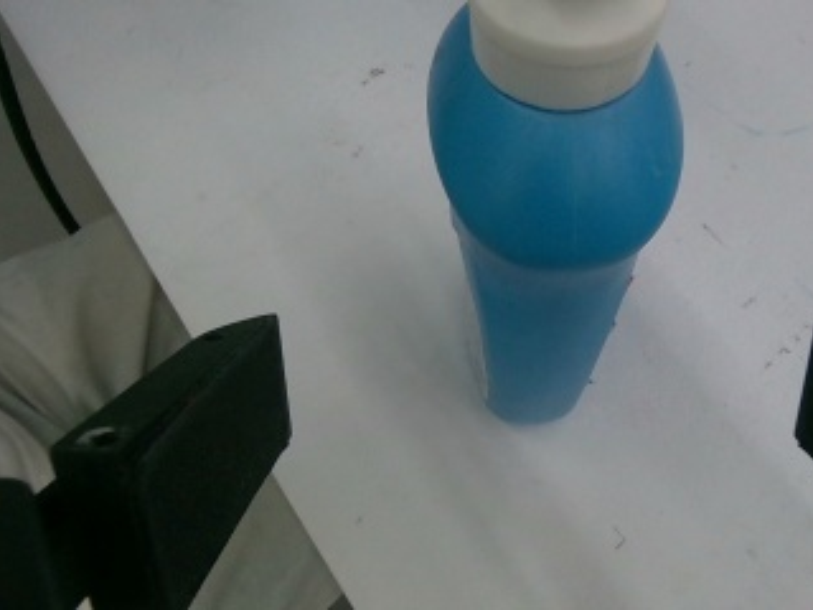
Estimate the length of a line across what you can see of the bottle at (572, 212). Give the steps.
Real size: about 4.1 cm
Opposite edges: (450, 212), (666, 212)
Apparent size = 666 - 450 = 216 px
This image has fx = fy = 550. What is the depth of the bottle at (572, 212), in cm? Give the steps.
Depth = focal length * real size / apparent size = 550 * 4.1 / 216 = 10.4 cm
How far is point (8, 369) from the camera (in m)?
0.37
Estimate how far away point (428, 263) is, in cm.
27.9
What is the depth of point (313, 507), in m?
0.23
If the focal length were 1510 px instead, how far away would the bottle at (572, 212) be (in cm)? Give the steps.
Depth = focal length * real size / apparent size = 1510 * 4.1 / 216 = 28.7 cm
